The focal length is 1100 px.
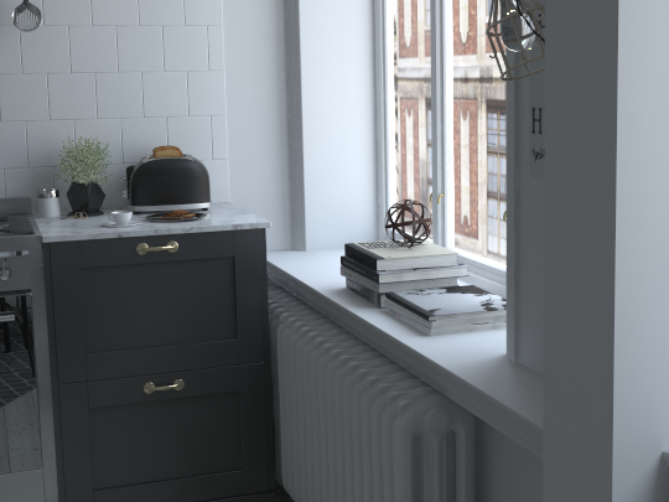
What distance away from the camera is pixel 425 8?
3826mm

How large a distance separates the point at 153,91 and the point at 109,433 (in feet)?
4.19

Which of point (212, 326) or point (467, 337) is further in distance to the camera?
point (212, 326)

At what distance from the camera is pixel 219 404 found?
3.70 meters

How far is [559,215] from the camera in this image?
1.80 metres

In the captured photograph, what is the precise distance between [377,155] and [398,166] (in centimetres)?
14

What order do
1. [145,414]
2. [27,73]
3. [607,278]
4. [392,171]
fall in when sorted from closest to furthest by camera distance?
[607,278] → [145,414] → [27,73] → [392,171]

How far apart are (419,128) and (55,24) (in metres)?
1.35

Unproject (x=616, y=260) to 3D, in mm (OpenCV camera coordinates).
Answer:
(452, 16, 1745)

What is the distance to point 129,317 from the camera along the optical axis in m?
3.56

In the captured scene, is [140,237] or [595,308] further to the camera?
[140,237]

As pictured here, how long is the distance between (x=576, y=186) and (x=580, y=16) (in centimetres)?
27

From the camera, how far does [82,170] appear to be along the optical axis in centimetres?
386

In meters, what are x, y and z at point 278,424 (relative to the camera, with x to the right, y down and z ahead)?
(-0.19, 0.60, 3.81)

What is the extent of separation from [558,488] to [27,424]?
212 centimetres

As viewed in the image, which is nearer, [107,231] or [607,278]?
[607,278]

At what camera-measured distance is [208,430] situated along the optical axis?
3.70m

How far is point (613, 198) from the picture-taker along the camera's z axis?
1.73 metres

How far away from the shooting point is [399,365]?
9.81ft

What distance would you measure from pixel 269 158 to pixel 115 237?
3.05ft

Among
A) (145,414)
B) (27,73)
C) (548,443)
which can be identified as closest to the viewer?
(548,443)

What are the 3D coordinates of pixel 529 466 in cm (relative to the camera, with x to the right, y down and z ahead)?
(45, 50, 254)

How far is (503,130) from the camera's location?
3.32 m
